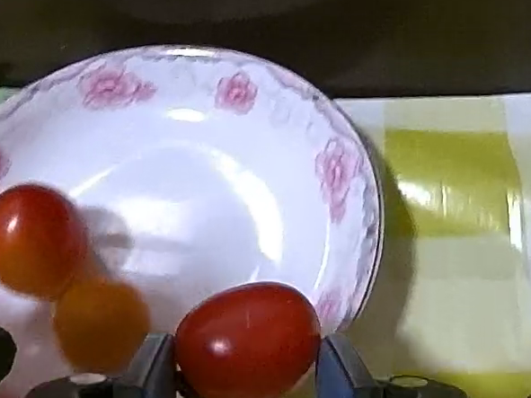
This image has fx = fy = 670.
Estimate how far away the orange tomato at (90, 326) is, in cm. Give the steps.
True span ≈ 3.4 cm
Opposite edges: (52, 326), (149, 326)
Apparent span = 149 - 52 = 97 px
Depth = focal length · true span / apparent span = 670 · 3.4 / 97 = 23.5 cm
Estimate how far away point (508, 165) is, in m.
0.272
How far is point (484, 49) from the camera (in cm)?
28.0
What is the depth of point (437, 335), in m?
0.237
